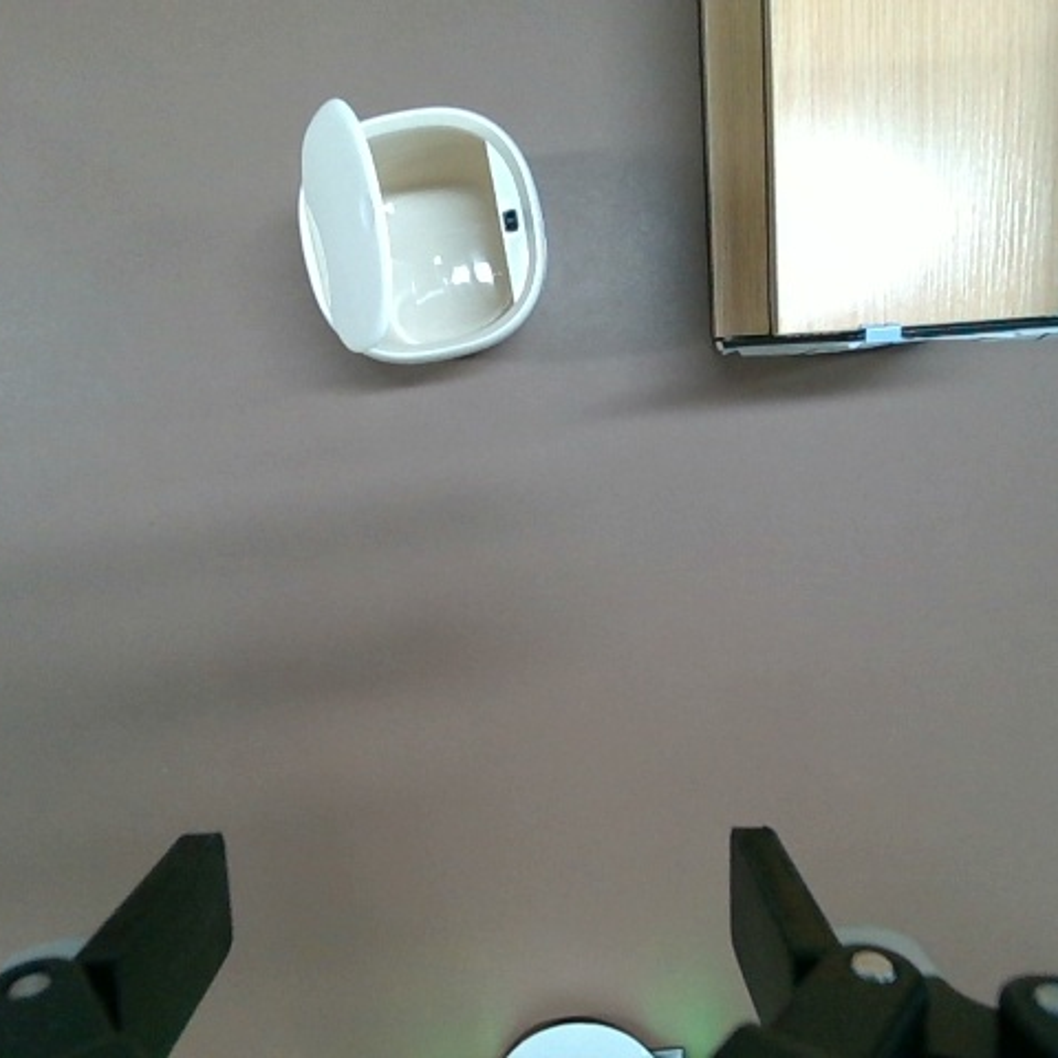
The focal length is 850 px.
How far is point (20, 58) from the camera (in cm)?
56.3
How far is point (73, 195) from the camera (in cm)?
58.0
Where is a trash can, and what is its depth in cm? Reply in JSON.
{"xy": [422, 232], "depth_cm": 56.9}
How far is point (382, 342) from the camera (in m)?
0.472
